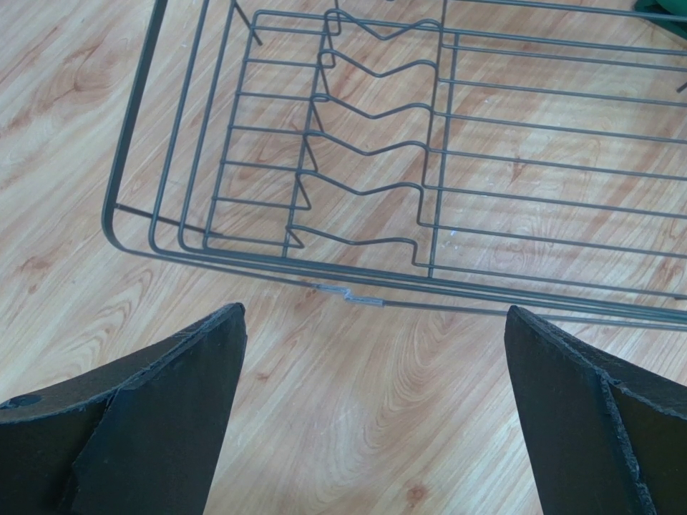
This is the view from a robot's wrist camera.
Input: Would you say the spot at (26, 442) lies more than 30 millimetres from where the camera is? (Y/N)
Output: Y
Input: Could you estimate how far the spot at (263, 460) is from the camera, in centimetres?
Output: The camera is 34.7 centimetres from the spot at (263, 460).
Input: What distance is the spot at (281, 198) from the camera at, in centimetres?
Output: The spot at (281, 198) sits about 38.5 centimetres away.
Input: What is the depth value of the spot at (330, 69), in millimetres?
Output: It's 404 millimetres away.
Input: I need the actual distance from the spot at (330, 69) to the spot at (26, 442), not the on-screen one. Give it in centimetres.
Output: They're about 39.2 centimetres apart.
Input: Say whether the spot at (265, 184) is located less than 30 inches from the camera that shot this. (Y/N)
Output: Y
